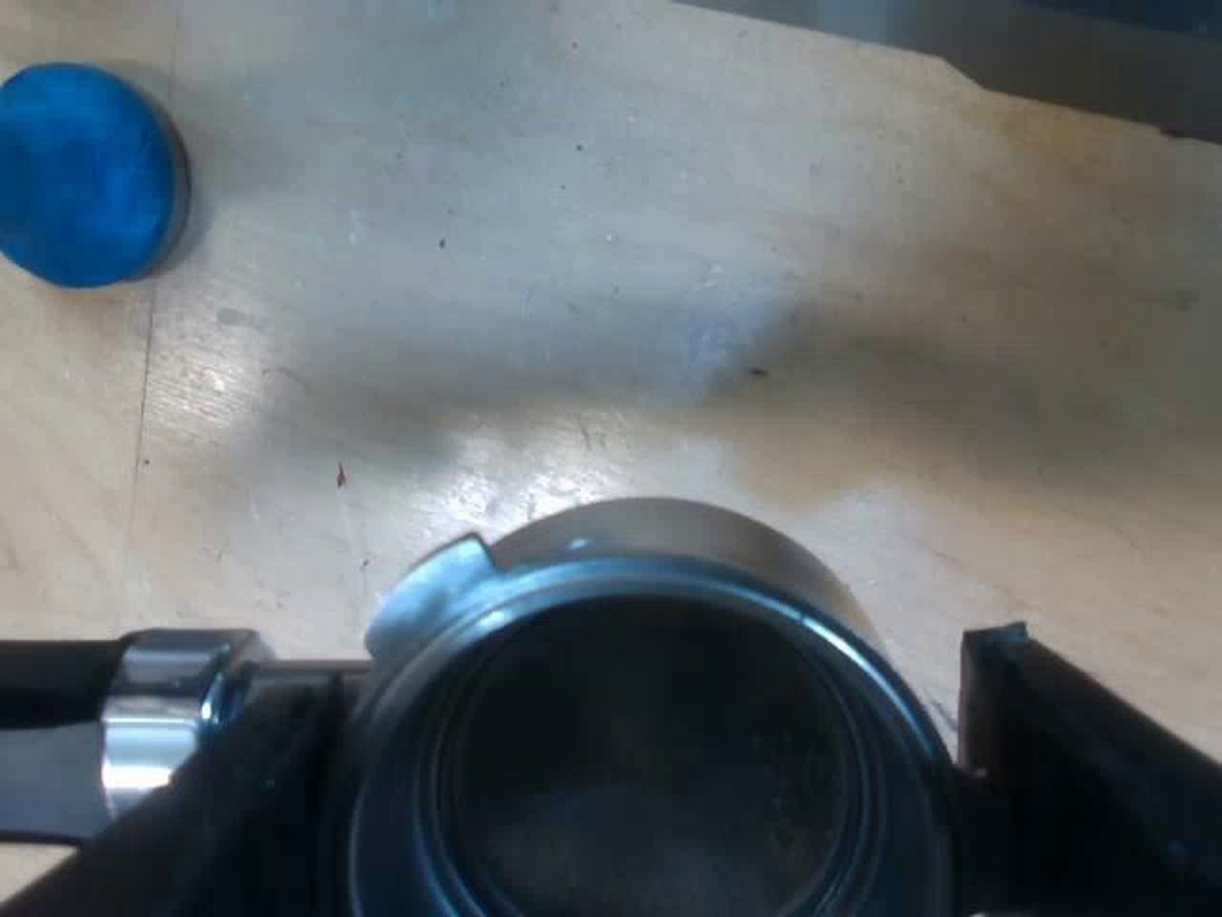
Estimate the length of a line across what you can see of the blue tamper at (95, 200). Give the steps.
True span ≈ 4.8 cm
Edges: (95, 67), (95, 287)
Apparent span = 287 − 67 = 220 px
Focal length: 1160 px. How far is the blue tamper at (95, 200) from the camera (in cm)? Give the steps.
Depth = focal length × true span ÷ apparent span = 1160 × 4.8 ÷ 220 = 25.3 cm
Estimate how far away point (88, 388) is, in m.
0.290
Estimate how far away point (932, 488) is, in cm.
24.8
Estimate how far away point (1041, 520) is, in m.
0.245
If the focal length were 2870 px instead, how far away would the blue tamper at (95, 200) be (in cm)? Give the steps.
Depth = focal length × true span ÷ apparent span = 2870 × 4.8 ÷ 220 = 62.6 cm
